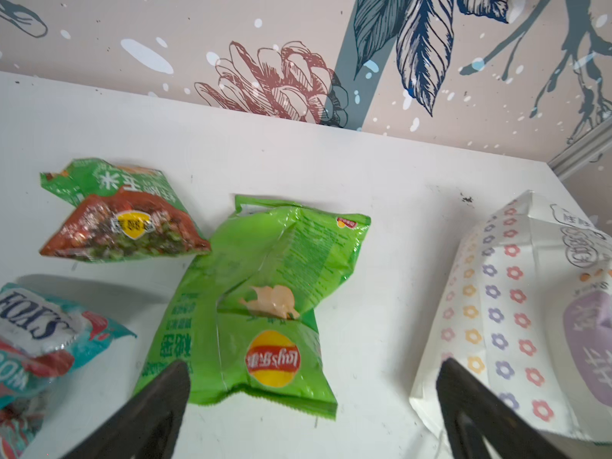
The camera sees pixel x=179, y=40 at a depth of 362 millimetres.
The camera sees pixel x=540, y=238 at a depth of 276 millimetres.
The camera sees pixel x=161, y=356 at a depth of 206 millimetres.
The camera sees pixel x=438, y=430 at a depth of 268 millimetres.
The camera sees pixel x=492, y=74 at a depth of 459 millimetres.
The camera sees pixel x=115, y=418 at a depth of 69 millimetres.
